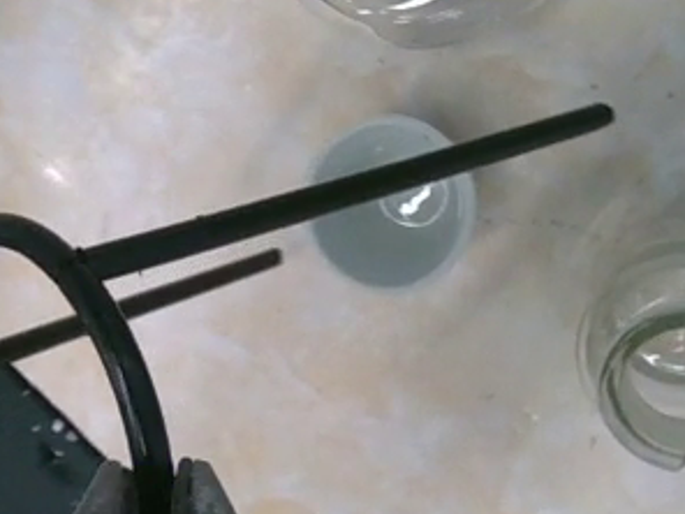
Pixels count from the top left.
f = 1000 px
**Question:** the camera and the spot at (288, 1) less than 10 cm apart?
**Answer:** No.

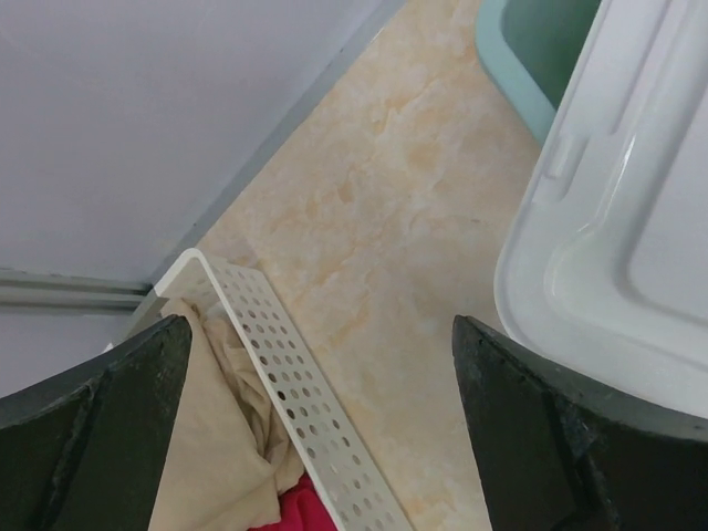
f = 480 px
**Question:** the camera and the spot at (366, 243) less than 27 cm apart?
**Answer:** No.

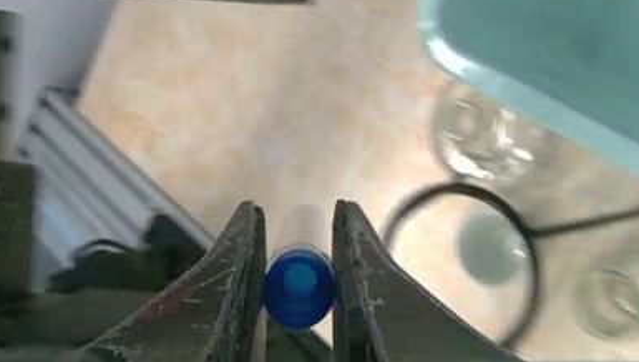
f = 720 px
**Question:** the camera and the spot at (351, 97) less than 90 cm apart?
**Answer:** Yes.

